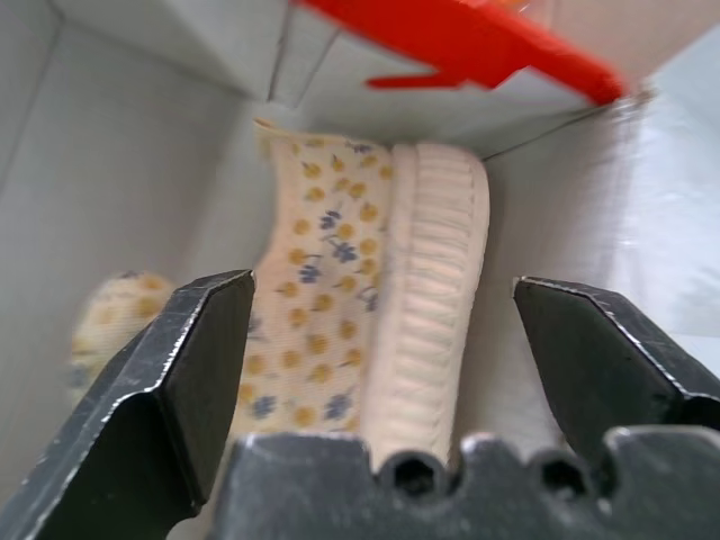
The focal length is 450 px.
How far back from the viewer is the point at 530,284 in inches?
3.75

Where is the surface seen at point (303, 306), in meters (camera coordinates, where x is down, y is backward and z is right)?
(0.012, -0.142, -0.017)

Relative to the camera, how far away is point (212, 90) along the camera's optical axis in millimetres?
180

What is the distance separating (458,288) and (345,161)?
0.189 feet

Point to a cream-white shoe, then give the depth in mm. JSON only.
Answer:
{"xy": [338, 281], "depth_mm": 147}

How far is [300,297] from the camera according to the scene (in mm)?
142

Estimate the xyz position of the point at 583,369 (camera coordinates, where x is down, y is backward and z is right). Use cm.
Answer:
(1.8, -7.7, 4.0)

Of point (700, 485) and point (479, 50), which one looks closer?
point (700, 485)

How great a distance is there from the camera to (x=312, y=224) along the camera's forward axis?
0.482 ft

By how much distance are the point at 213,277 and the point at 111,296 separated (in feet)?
0.139

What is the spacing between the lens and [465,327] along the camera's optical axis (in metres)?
0.148

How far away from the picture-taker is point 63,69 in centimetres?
17.4

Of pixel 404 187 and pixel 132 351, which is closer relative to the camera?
pixel 132 351

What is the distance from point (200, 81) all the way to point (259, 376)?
122 mm

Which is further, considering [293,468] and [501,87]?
[501,87]

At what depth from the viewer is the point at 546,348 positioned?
90 mm

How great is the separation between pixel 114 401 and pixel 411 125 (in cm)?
13.3

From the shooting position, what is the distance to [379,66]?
5.11 inches

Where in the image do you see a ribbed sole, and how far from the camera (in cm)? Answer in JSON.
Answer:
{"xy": [433, 281], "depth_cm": 14.5}
